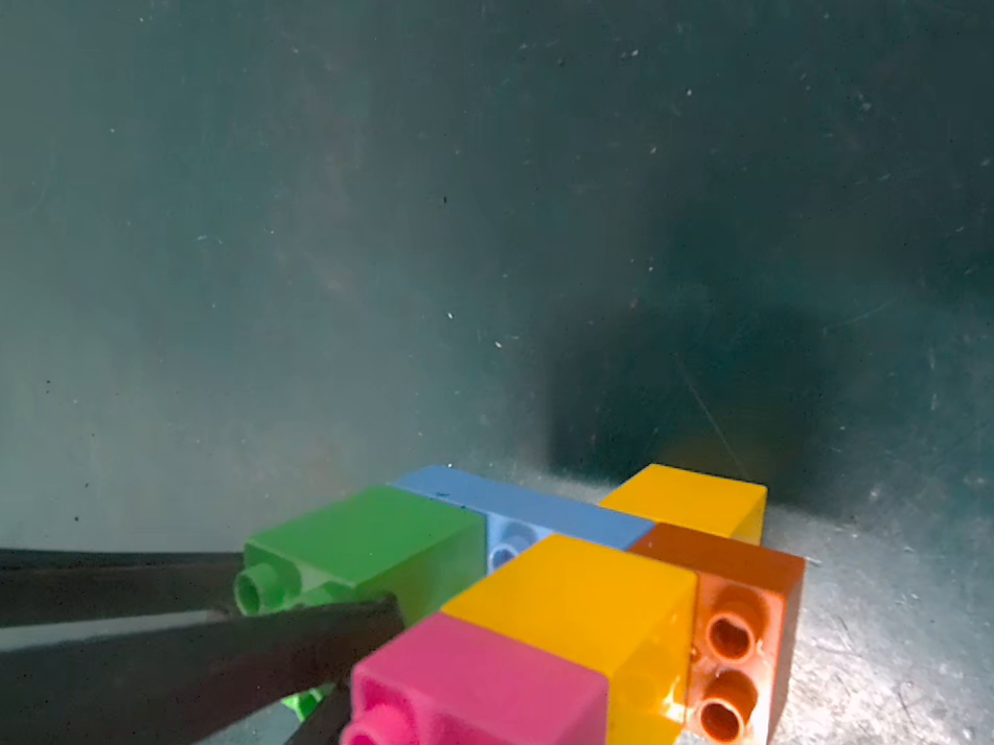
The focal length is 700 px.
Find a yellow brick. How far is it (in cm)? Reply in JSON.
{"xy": [679, 498], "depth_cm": 16.0}
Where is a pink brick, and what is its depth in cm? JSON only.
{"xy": [477, 724], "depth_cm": 8.5}
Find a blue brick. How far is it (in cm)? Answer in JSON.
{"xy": [526, 515], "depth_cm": 15.0}
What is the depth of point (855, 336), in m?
0.164
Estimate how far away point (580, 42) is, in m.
0.184
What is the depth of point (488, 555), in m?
0.151
